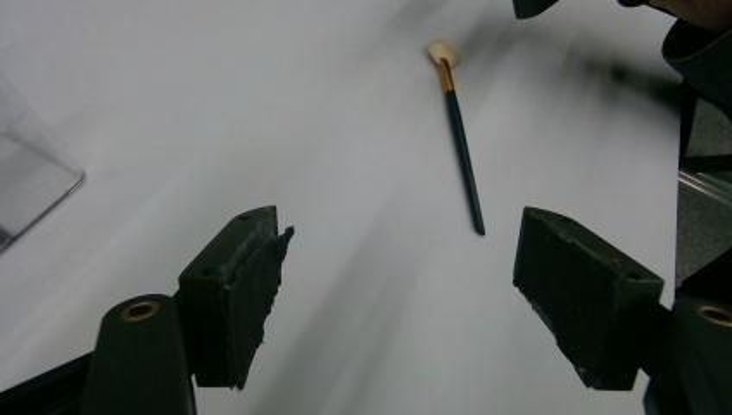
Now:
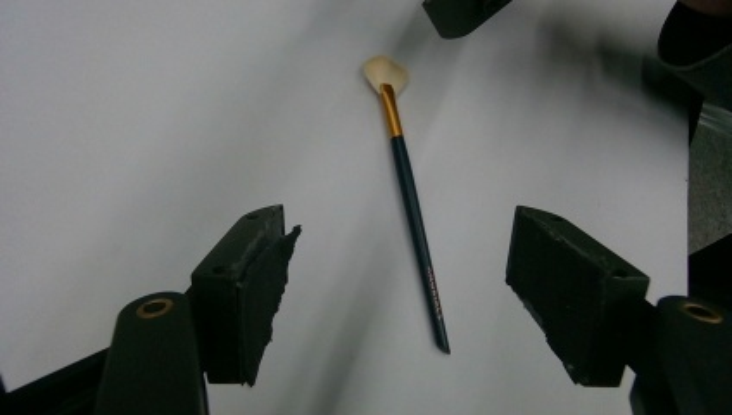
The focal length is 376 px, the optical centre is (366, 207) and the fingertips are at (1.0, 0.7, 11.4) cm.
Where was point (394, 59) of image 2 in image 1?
[451, 44]
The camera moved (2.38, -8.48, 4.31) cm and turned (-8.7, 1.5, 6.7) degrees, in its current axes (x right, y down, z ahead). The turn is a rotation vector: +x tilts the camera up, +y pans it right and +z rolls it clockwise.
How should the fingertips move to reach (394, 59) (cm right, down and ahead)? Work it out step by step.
In image 1: (451, 44)
Lens distortion: small
Without the rotation = (451, 44) rotated by (8.7, -1.5, -6.7) degrees = (423, -37)
Shift in y = -37 − 59 = -96 px
Pixels from centre = -37 − 207 = -244 px
Depth = (focal length × move down − pixels from centre × move ahead) / shift = (376 × (-8.48) − (-244) × 4.31) / (-96) = (-3188.48 − (-1051.64)) / (-96) = -2136.84 / (-96) = 22.3 cm
Right of the camera = (x − centre x) × depth / focal length = (394 − 366) × 22.3 / 376 = 1.7 cm
Down from the camera = (y − centre y) × depth / focal length = (59 − 207) × 22.3 / 376 = -8.8 cm
From the fingertips = (right, down, depth) − fingertips = (1.7, -8.8, 22.3) − (1.0, 0.7, 11.4) = (0.7, -9.5, 10.9) cm
Would the fingertips close on that exact spot? no
